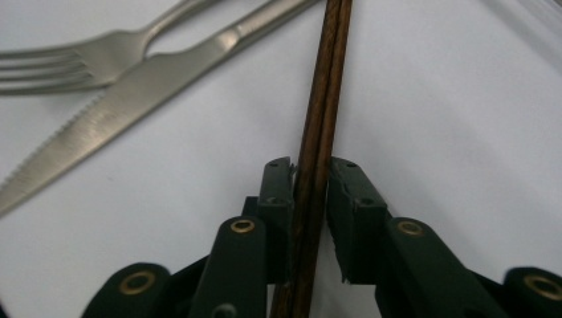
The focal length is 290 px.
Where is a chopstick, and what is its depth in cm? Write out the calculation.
Position in the image: (293, 293)
Endpoints: (299, 157), (329, 162)
Span in pixels = √((329 − 299)² + (162 − 157)²) = 30 px
Actual span ≈ 1.0 cm
Depth = focal length × actual span ÷ span in pixels = 290 × 1.0 ÷ 30 = 9.7 cm
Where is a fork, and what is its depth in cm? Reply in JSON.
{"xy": [82, 65], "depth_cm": 12.0}
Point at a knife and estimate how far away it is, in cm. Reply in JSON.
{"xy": [161, 76], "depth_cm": 12.0}
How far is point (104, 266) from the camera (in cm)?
10.3
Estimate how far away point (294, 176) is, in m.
0.096
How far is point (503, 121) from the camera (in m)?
0.123
